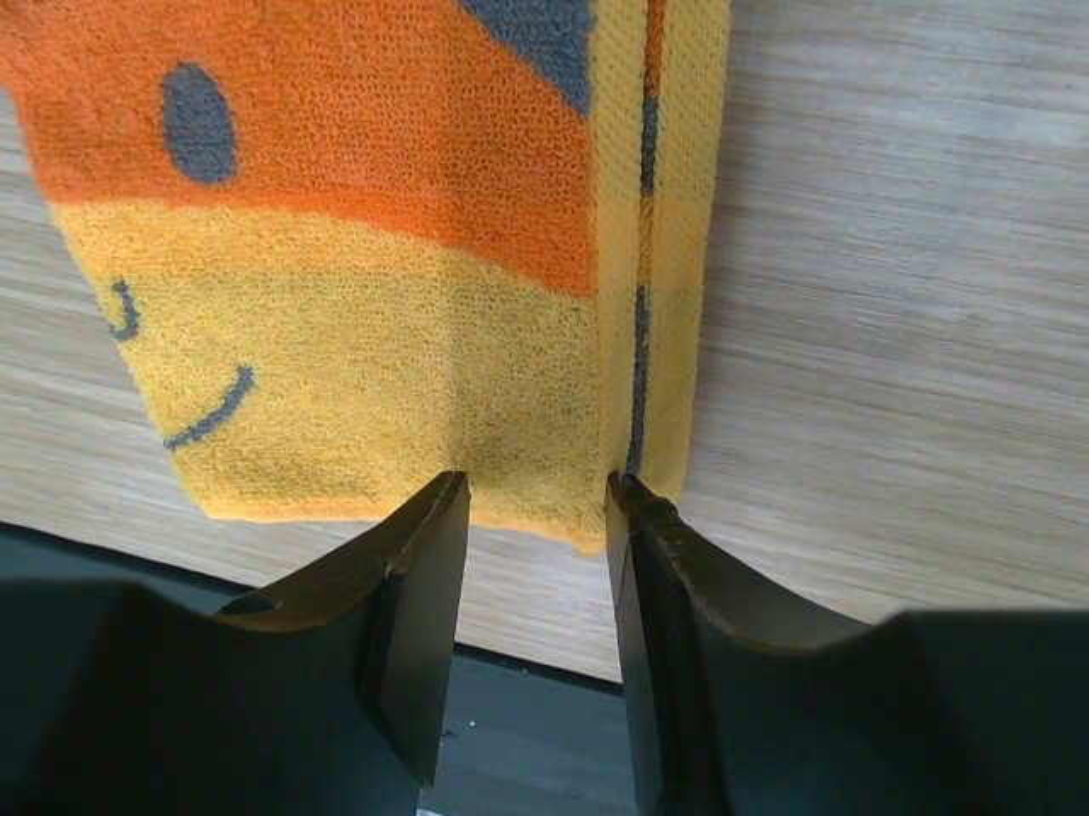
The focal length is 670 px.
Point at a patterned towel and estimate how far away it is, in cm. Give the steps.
Pixel: (387, 238)
Opposite edges: (85, 273), (700, 273)
Size in the image = 700 - 85 = 615 px
Real size: about 12.7 cm
Depth = focal length * real size / size in the image = 670 * 12.7 / 615 = 13.8 cm
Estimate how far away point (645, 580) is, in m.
0.097
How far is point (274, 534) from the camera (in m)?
0.198
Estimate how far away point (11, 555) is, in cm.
23.6
